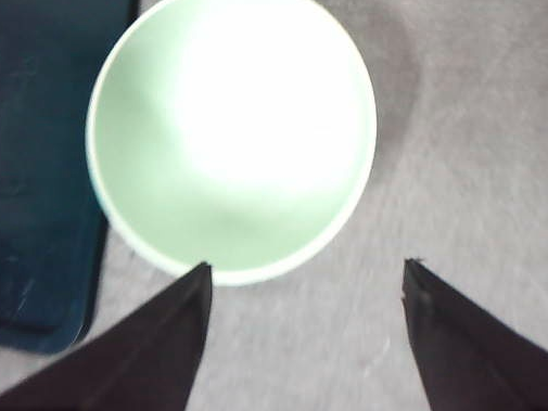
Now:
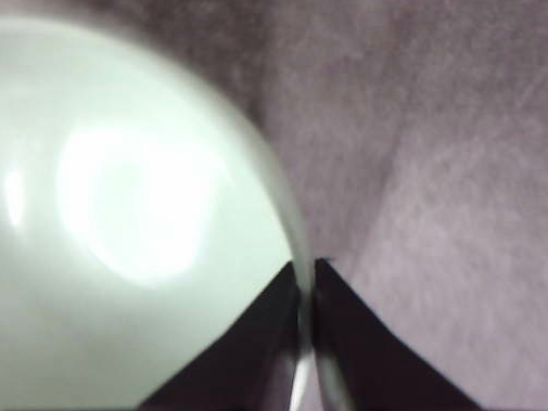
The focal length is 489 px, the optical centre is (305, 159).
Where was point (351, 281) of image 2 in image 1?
[384, 203]
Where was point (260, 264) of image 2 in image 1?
[327, 173]
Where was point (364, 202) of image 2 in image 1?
[391, 147]
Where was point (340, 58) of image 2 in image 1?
[374, 58]
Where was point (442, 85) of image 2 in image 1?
[436, 71]
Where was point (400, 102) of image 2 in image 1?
[412, 83]
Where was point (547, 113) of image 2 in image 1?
[502, 85]
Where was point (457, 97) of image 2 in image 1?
[446, 78]
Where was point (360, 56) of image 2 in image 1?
[386, 57]
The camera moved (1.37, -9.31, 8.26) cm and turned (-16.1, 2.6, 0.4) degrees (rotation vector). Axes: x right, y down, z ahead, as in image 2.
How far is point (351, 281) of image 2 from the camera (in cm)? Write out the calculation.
Match in image 1: (384, 203)
Lens distortion: small
Corrected for the turn = (384, 203) rotated by (16.1, -2.6, -0.4) degrees = (362, 64)
Disparity in y = 64 - 281 = -217 px
Pixels from centre = 64 - 159 = -95 px
Depth = (focal length * move down - pixels from centre * move ahead) / disparity = (489 * (-9.31) - (-95) * 8.26) / (-217) = (-4552.59 - (-784.7)) / (-217) = -3767.89 / (-217) = 17.4 cm
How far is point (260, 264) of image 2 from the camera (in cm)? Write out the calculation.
Match in image 1: (327, 173)
Lens distortion: small
Corrected for the turn = (327, 173) rotated by (16.1, -2.6, -0.4) degrees = (305, 33)
Disparity in y = 33 - 264 = -231 px
Pixels from centre = 33 - 159 = -126 px
Depth = (focal length * move down - pixels from centre * move ahead) / disparity = (489 * (-9.31) - (-126) * 8.26) / (-231) = (-4552.59 - (-1040.76)) / (-231) = -3511.83 / (-231) = 15.2 cm
